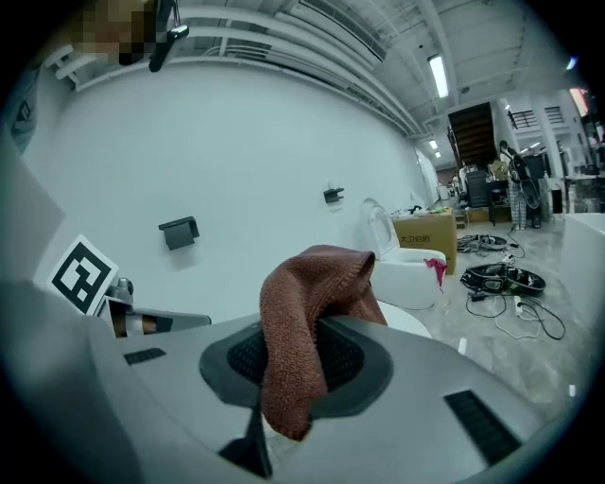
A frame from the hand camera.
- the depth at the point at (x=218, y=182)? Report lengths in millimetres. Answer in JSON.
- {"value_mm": 752}
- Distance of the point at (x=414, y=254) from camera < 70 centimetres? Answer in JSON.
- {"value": false}
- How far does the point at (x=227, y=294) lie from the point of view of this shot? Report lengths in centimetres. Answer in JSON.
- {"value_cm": 75.7}
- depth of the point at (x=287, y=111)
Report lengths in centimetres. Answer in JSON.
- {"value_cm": 102.1}
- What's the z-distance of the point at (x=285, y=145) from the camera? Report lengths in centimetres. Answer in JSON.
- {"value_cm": 99.7}
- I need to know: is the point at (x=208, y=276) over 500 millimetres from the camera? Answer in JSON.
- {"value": true}
